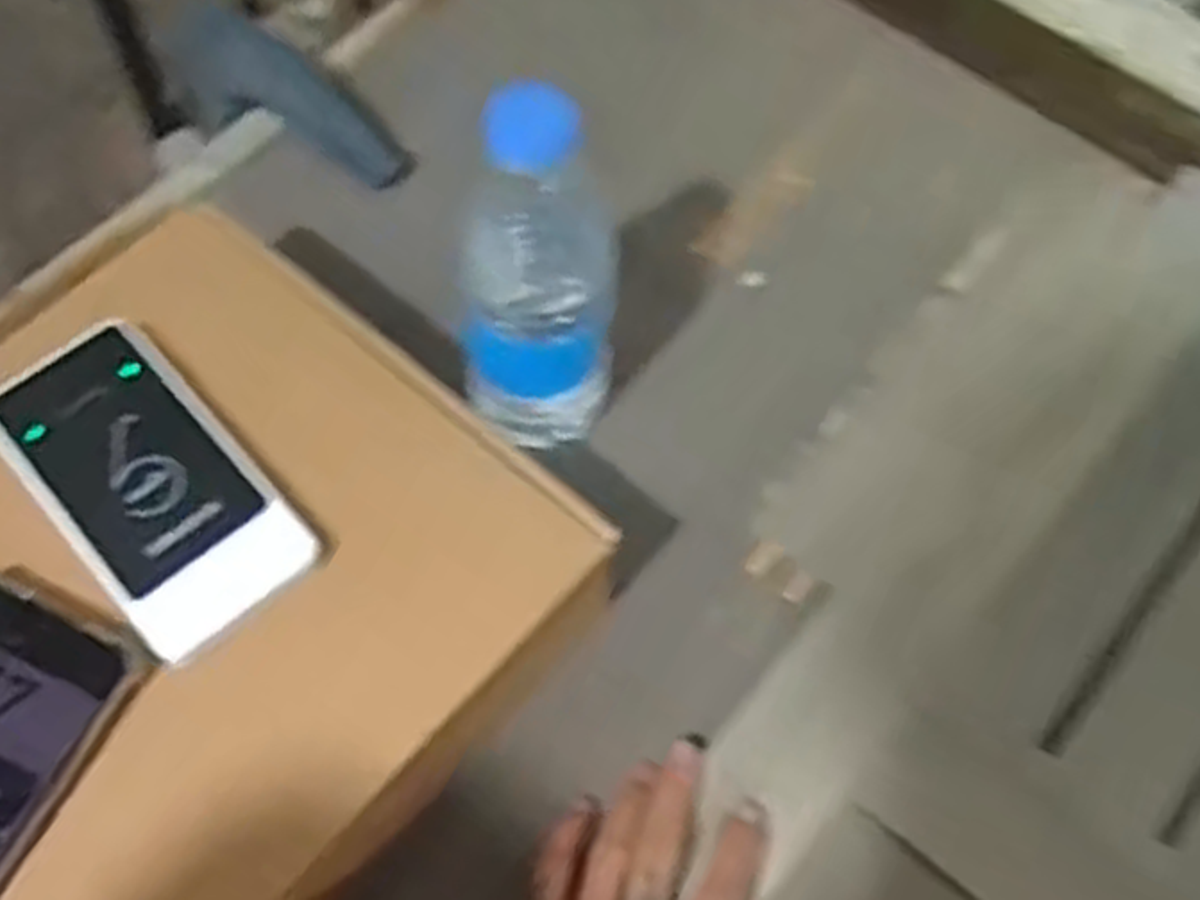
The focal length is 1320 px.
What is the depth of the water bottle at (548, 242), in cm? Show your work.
Endpoints: (537, 80), (537, 448)
Physical size ≈ 15.9 cm
Apparent size = 448 - 80 = 368 px
Depth = focal length · physical size / apparent size = 1320 · 15.9 / 368 = 57.0 cm
